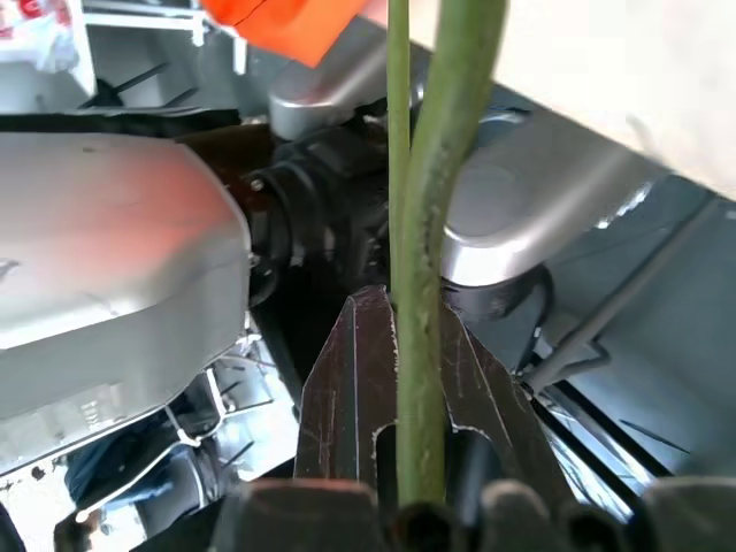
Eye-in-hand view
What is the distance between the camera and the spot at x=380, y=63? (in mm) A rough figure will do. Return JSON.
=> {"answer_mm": 402}
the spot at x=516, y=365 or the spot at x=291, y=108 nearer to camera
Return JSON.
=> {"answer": "spot at x=291, y=108"}
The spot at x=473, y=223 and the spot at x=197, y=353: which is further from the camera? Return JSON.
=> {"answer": "spot at x=473, y=223"}
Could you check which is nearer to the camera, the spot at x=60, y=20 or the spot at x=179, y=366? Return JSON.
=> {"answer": "spot at x=179, y=366"}
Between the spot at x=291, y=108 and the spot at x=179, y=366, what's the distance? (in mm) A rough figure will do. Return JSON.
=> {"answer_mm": 265}
